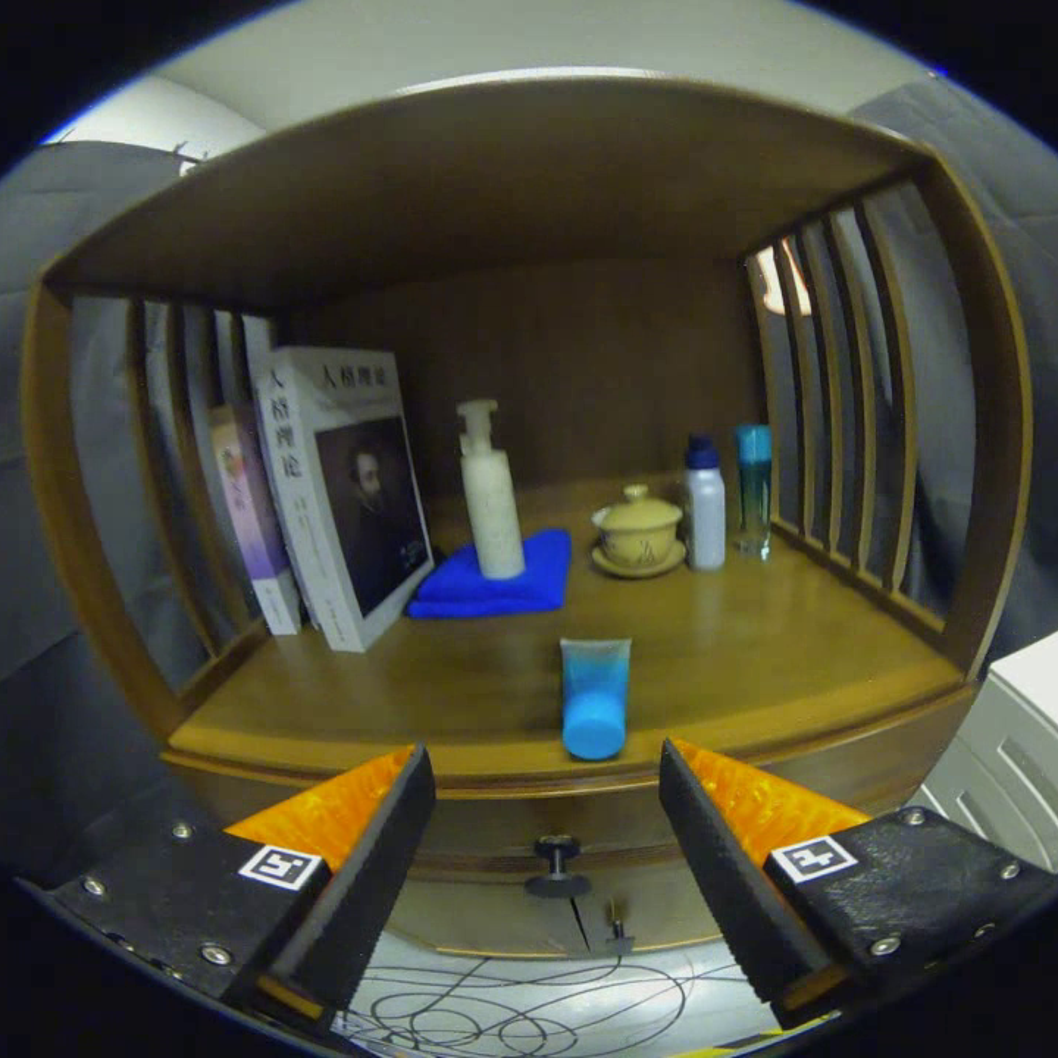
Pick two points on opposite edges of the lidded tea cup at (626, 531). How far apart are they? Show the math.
Actual size ≈ 7.2 cm
Edges: (595, 531), (679, 531)
Apparent size = 679 - 595 = 84 px
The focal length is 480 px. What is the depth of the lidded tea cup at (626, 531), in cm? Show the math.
Distance from the camera = focal length * actual size / apparent size = 480 * 7.2 / 84 = 41.1 cm
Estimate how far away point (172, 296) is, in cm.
25.0
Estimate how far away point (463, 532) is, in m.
0.520
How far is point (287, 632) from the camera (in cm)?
38.4
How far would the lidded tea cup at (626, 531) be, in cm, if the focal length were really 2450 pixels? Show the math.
Distance from the camera = focal length * actual size / apparent size = 2450 * 7.2 / 84 = 210.0 cm
